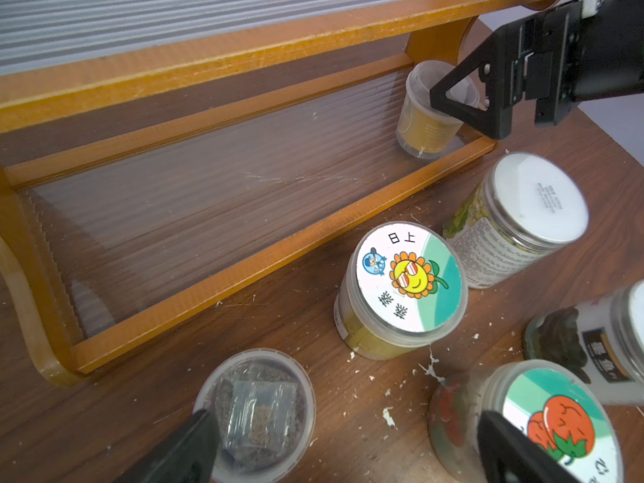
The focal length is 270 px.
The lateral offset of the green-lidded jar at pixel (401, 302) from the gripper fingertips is four centimetres to the right.
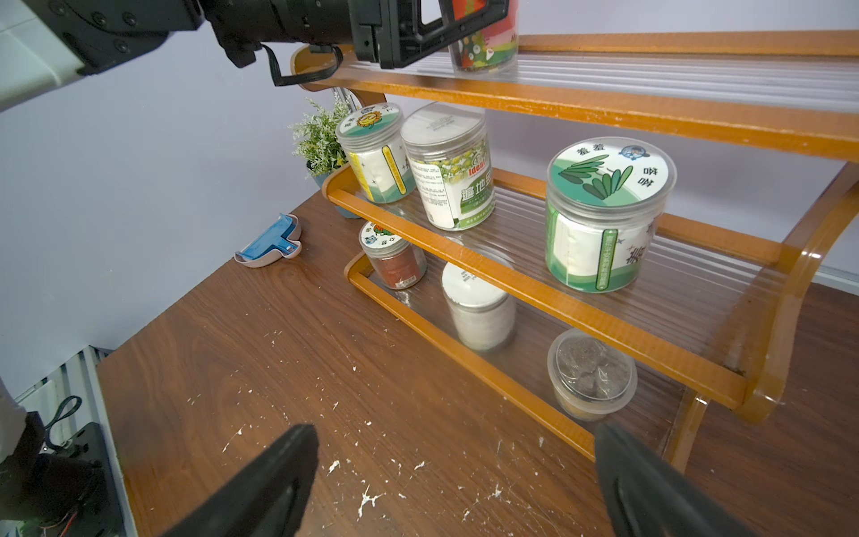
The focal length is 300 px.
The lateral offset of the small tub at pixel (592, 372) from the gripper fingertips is fourteen centimetres to the right.
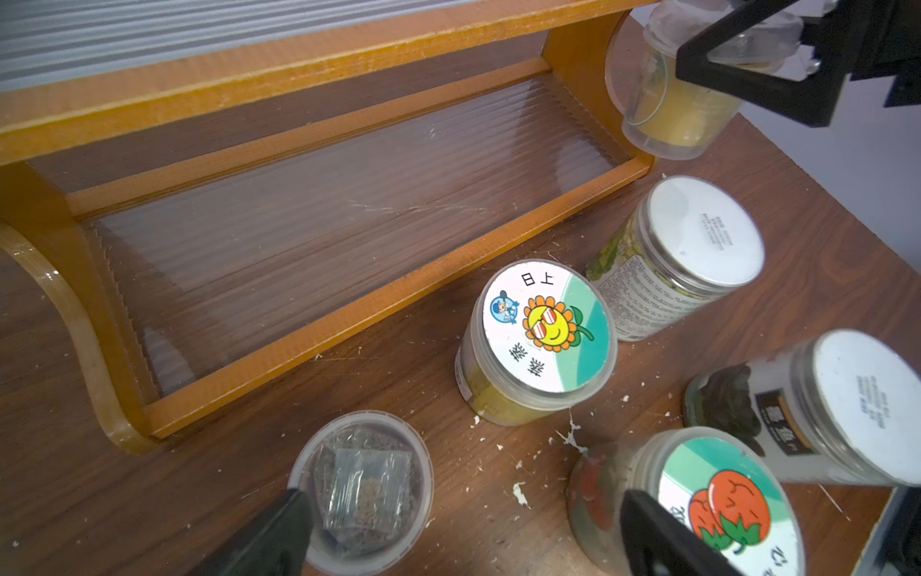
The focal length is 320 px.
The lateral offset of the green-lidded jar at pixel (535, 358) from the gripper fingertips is four centimetres to the right.
